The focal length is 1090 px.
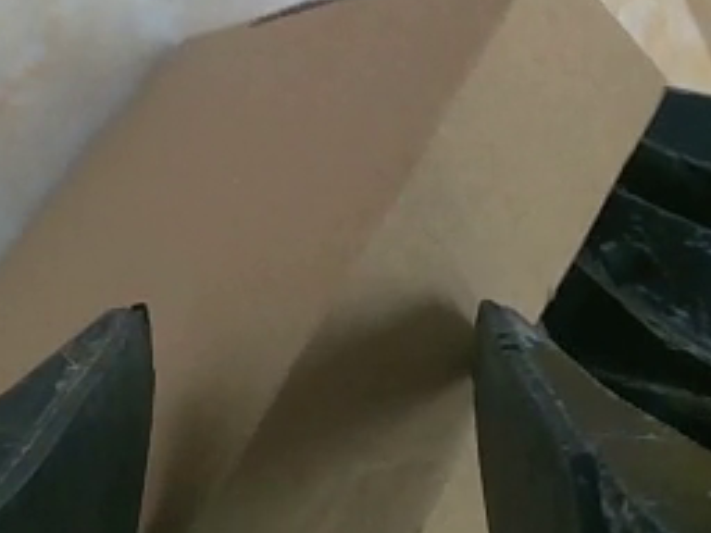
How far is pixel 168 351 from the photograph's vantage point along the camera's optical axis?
0.164 metres

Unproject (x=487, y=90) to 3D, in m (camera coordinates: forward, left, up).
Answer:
(0.155, -0.019, 0.025)

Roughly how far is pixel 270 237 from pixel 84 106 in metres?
0.117

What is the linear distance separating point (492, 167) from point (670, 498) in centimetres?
7.9

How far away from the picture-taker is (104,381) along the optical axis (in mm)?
117

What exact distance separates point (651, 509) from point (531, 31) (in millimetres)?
93

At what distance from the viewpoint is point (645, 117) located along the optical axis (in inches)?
6.75

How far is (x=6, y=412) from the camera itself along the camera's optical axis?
104mm

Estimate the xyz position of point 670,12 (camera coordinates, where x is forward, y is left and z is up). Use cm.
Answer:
(36.1, -10.5, 8.5)

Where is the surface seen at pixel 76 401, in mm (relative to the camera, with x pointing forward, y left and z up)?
(108, 28, -13)

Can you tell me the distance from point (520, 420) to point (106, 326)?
54 mm

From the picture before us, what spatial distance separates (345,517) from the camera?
14.5 centimetres

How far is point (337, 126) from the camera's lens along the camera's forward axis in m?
0.173

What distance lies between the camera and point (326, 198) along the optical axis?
160mm

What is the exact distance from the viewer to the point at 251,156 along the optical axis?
189 millimetres

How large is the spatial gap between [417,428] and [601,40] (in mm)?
66

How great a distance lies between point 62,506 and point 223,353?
0.055 meters

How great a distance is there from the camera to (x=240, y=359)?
149 mm
